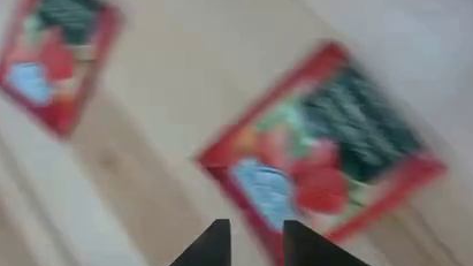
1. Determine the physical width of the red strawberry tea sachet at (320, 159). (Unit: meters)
0.073 m
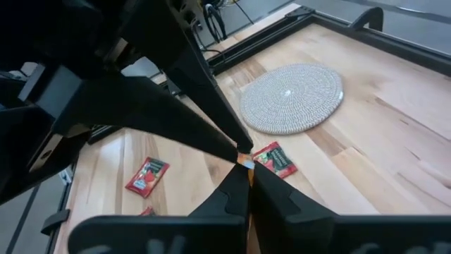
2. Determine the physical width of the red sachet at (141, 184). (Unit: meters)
0.073 m
